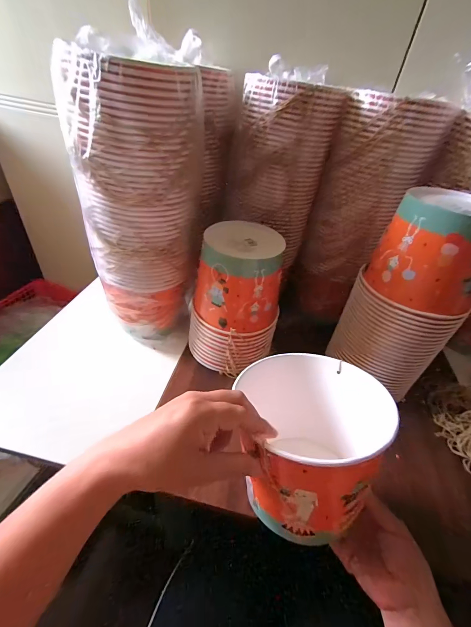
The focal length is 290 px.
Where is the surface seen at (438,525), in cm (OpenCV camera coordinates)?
(28.9, 30.1, 41.8)

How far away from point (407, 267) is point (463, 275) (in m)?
0.065

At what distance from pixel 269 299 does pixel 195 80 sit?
0.305 meters

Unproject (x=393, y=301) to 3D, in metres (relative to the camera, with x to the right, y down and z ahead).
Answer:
(0.230, -0.017, 0.430)

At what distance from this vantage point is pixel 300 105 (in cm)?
44.1

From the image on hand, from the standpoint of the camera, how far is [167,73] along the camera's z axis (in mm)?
328

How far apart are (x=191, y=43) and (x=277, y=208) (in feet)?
0.985

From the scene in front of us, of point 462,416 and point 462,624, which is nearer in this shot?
point 462,624

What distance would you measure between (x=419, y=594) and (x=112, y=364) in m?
0.615

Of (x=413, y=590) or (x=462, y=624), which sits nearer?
(x=413, y=590)

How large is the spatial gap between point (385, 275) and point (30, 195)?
1053mm

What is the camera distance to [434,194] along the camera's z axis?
17.16 inches

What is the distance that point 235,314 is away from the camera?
0.467 metres

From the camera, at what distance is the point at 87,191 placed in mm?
402

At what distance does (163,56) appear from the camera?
0.372 m

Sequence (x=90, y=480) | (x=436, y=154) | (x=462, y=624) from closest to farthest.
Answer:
(x=90, y=480), (x=462, y=624), (x=436, y=154)

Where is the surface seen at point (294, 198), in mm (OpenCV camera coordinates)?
(108, -210, 535)

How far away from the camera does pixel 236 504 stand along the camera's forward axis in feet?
1.271

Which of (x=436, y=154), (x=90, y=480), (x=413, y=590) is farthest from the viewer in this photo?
(x=436, y=154)

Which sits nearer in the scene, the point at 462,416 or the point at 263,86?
the point at 263,86

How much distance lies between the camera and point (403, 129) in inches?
17.28

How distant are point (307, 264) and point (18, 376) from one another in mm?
588

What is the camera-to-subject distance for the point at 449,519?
419mm
